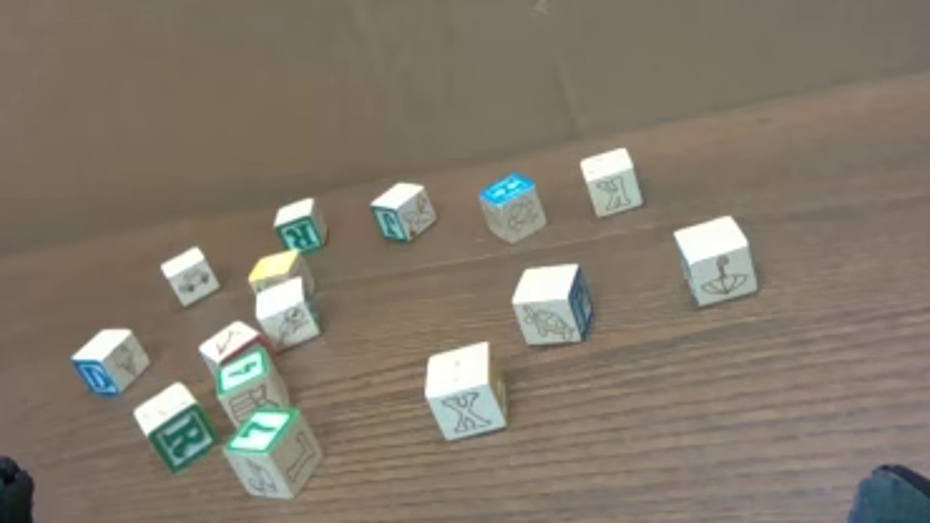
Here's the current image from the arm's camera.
is the separate green-topped cube near x=250, y=388 close enough for the fingertips if they can only reach 48 centimetres?

yes

In the camera view, which horizontal direction from the whitish cube near x=712, y=245 is the gripper in?

left

Quick one: in the image, is the whitish cube near x=712, y=245 right of the green-bordered cube near x=172, y=418 or left of it?

right

Does forward motion of 54 centimetres put the gripper's fingertips on the near side of the point level with the green-bordered cube near x=172, y=418?

no

